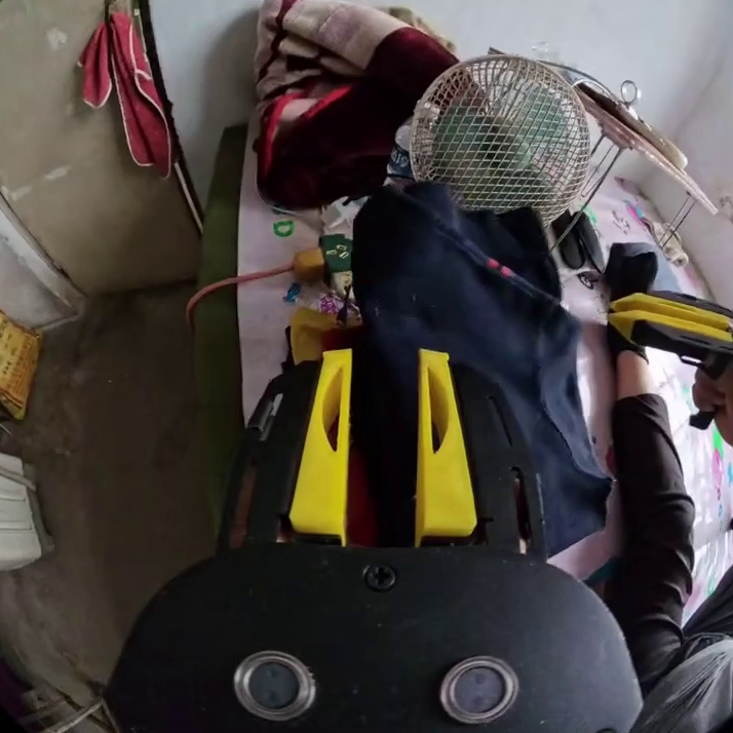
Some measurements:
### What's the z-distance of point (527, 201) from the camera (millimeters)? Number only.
325

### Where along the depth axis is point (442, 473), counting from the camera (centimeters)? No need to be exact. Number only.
7

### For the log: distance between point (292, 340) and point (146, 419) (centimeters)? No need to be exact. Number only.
118

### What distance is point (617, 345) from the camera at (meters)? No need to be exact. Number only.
0.50

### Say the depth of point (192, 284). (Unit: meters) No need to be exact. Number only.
1.33

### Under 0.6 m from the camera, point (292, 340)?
yes

